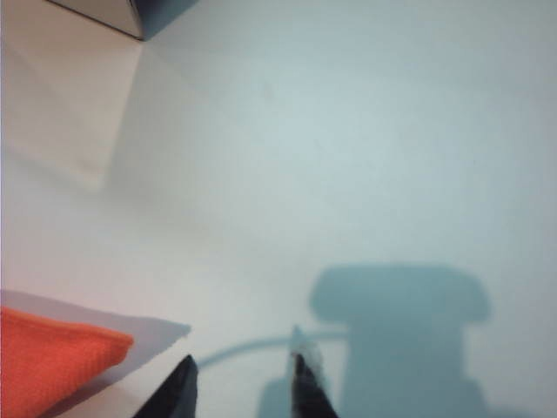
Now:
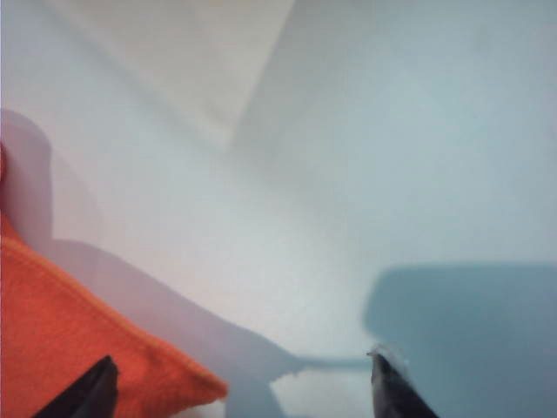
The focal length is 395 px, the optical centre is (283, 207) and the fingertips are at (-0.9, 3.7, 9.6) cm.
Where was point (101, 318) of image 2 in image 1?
[29, 325]
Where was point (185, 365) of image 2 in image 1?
[99, 333]
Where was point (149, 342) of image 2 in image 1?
[71, 328]
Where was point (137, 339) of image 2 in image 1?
[61, 329]
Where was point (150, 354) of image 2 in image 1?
[73, 335]
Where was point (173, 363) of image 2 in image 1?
[92, 335]
